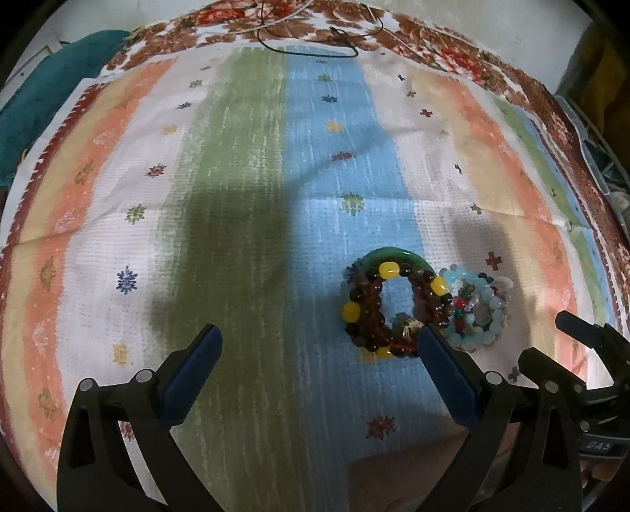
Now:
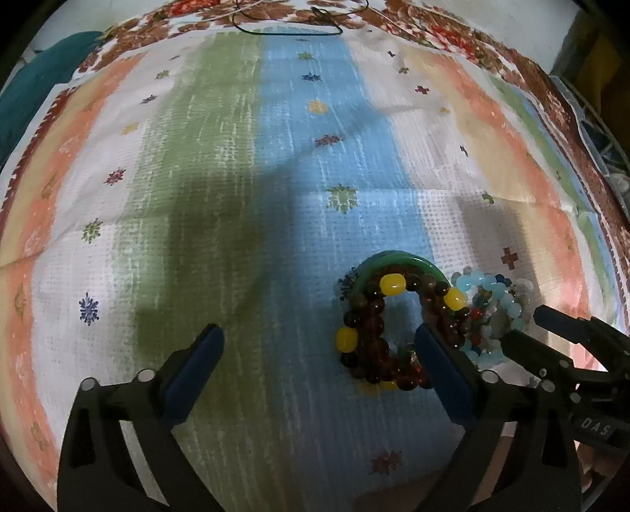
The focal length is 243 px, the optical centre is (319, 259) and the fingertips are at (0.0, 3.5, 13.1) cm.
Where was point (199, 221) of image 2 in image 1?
[236, 214]
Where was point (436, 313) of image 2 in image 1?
[424, 298]
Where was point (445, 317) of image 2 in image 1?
[432, 301]
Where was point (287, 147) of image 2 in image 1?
[309, 159]
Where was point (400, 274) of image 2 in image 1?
[395, 262]
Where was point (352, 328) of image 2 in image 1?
[356, 302]
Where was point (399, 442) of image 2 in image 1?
[392, 407]
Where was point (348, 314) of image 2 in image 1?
[353, 291]
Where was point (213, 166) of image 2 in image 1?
[247, 170]
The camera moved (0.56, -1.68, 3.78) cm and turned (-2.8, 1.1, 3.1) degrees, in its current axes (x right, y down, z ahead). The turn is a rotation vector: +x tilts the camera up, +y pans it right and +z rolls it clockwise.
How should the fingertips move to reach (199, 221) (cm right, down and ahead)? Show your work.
In image 1: (236, 214)
Lens distortion: too large to triangulate
Depth: about 14.2 cm
Right of the camera: about -7.7 cm
Down from the camera: about -2.5 cm
From the fingertips = (right, down, depth) - fingertips = (-7.7, -2.5, 14.2) - (0.0, 3.5, 13.1) = (-7.7, -6.0, 1.1) cm
Is that point where the fingertips would close? no
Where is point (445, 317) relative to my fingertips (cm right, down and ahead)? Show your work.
In image 1: (432, 301)
Lens distortion: too large to triangulate
Depth: about 12.8 cm
Right of the camera: about 7.5 cm
Down from the camera: about 3.4 cm
From the fingertips = (right, down, depth) - fingertips = (7.5, 3.4, 12.8) - (0.0, 3.5, 13.1) = (7.5, -0.1, -0.3) cm
Is that point where the fingertips would close? no
